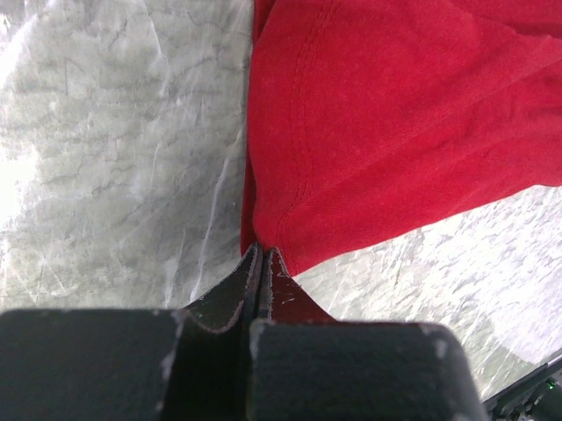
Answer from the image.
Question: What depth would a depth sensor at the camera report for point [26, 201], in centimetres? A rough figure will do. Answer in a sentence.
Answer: Measured from the camera, point [26, 201] is 12 centimeters away.

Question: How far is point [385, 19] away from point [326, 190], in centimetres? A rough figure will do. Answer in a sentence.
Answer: The estimated distance from point [326, 190] to point [385, 19] is 8 centimeters.

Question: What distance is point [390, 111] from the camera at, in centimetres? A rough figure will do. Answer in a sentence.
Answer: In camera coordinates, point [390, 111] has a depth of 17 centimeters.

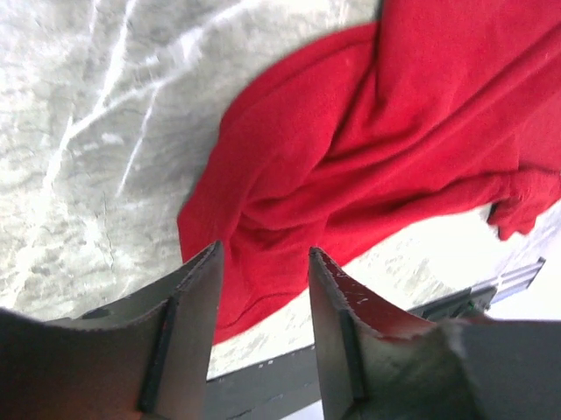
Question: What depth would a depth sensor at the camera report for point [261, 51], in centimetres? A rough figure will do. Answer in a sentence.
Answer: Measured from the camera, point [261, 51] is 17 centimeters away.

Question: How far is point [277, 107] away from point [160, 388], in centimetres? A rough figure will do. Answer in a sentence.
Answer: The estimated distance from point [160, 388] to point [277, 107] is 14 centimeters.

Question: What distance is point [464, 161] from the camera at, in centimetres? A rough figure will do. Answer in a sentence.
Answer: In camera coordinates, point [464, 161] has a depth of 30 centimeters.

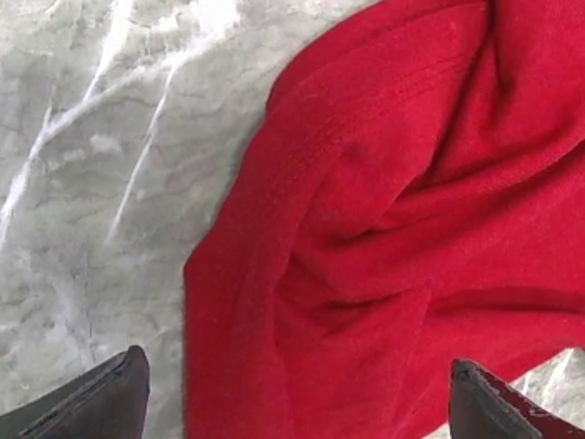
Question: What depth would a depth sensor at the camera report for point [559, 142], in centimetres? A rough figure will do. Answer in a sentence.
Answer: Measured from the camera, point [559, 142] is 25 centimeters away.

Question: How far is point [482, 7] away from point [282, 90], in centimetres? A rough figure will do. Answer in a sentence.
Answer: The estimated distance from point [282, 90] to point [482, 7] is 9 centimeters.

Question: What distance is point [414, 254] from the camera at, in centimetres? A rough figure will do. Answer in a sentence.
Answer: In camera coordinates, point [414, 254] has a depth of 24 centimeters.

